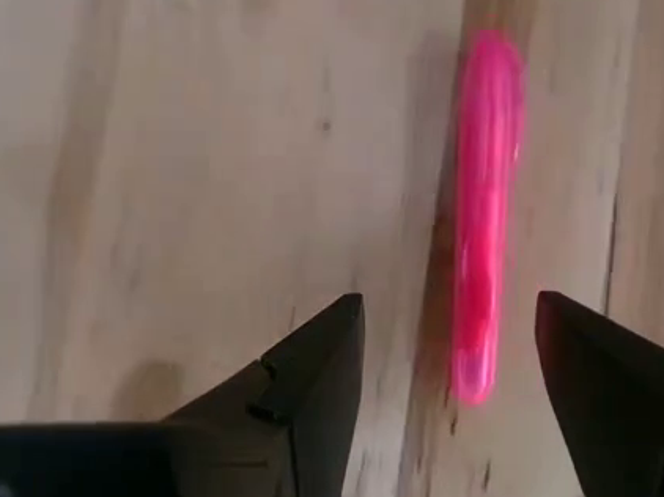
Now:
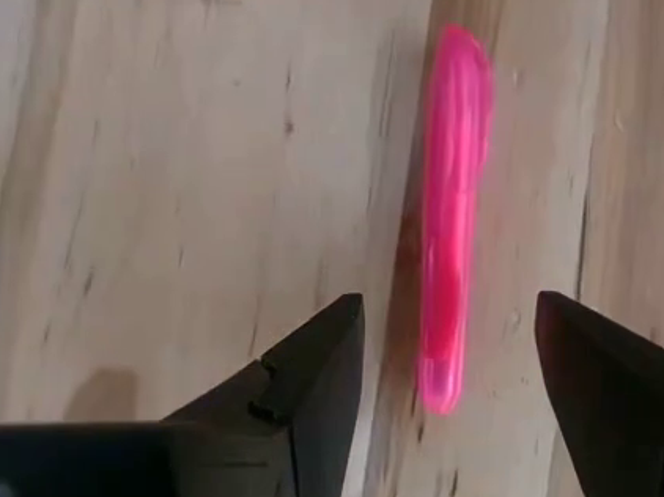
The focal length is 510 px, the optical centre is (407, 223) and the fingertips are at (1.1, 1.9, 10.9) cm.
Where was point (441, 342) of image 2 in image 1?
[474, 335]
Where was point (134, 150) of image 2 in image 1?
[174, 152]
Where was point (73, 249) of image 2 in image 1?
[118, 248]
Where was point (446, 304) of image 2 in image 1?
[478, 299]
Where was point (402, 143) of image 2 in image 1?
[435, 144]
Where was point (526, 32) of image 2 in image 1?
[558, 36]
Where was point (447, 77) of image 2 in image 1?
[481, 82]
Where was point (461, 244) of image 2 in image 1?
[494, 243]
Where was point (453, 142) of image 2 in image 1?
[487, 145]
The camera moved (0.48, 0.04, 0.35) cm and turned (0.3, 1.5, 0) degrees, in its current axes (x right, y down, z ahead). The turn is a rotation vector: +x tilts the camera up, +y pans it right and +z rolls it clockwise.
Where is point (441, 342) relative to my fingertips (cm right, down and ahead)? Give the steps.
In image 1: (474, 335)
Lens distortion: small
Without the rotation = (474, 335) rotated by (-0.3, -1.5, 0) degrees = (461, 337)
Shift in x = 461 - 441 = 20 px
Pixels from centre = 461 - 407 = 54 px
Depth = (focal length × move right - pixels from centre × move ahead) / shift = (510 × 0.48 - 54 × 0.35) / 20 = (244.8 - 18.9) / 20 = 225.9 / 20 = 11.3 cm
Right of the camera = (x - centre x) × depth / focal length = (441 - 407) × 11.3 / 510 = 0.8 cm
Down from the camera = (y - centre y) × depth / focal length = (342 - 223) × 11.3 / 510 = 2.6 cm
From the fingertips = (right, down, depth) - fingertips = (0.8, 2.6, 11.3) - (1.1, 1.9, 10.9) = (-0.3, 0.7, 0.4) cm
Between the fingers? yes
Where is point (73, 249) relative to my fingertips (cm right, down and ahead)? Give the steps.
In image 1: (118, 248)
Lens distortion: small
Without the rotation = (118, 248) rotated by (-0.3, -1.5, 0) degrees = (100, 251)
Shift in x = 100 - 73 = 27 px
Pixels from centre = 100 - 407 = -307 px
Depth = (focal length × move right - pixels from centre × move ahead) / shift = (510 × 0.48 - (-307) × 0.35) / 27 = (244.8 - (-107.45)) / 27 = 352.25 / 27 = 13.0 cm
Right of the camera = (x - centre x) × depth / focal length = (73 - 407) × 13.0 / 510 = -8.5 cm
Down from the camera = (y - centre y) × depth / focal length = (249 - 223) × 13.0 / 510 = 0.7 cm
From the fingertips = (right, down, depth) - fingertips = (-8.5, 0.7, 13.0) - (1.1, 1.9, 10.9) = (-9.6, -1.2, 2.1) cm
Between the fingers? no
